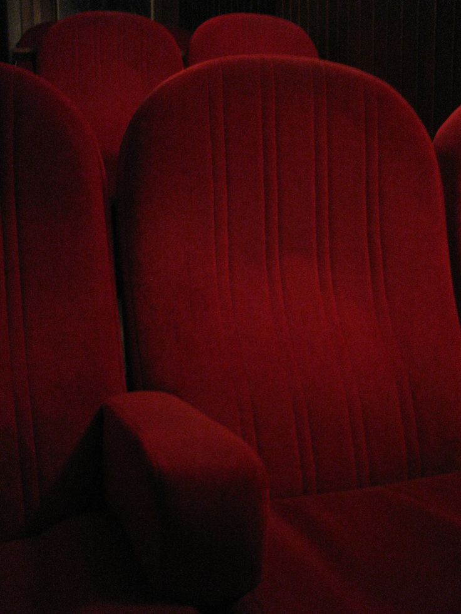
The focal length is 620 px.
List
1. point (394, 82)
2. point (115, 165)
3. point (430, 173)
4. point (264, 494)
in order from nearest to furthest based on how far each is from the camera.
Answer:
point (264, 494), point (430, 173), point (115, 165), point (394, 82)

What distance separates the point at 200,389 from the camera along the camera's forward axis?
0.58 m

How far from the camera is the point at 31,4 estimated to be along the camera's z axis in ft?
9.70

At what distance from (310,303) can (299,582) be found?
0.99 ft

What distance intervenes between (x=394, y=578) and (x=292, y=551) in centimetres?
8

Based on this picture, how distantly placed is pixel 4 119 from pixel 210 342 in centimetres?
28

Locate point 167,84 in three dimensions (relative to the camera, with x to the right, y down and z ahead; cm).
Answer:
(-6, -22, 62)

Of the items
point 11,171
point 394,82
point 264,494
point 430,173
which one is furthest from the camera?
point 394,82

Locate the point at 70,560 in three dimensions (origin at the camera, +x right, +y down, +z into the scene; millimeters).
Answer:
(-113, 180, 440)

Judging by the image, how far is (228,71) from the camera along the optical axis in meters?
0.64

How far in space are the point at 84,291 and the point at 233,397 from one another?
0.17 metres

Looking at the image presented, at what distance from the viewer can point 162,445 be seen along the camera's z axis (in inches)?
15.1

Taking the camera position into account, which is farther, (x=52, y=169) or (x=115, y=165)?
(x=115, y=165)

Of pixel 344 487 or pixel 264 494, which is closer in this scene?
pixel 264 494

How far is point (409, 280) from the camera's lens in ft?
2.22

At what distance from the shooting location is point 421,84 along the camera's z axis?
138 cm

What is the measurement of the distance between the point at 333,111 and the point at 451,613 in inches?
19.5

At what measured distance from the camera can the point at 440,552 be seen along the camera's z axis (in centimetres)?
45

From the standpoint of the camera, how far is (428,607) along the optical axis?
1.25ft

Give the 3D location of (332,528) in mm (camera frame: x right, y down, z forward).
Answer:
(83, 179, 501)

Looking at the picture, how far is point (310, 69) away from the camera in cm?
67

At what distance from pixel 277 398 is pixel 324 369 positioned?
2.4 inches

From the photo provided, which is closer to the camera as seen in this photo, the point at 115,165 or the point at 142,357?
the point at 142,357
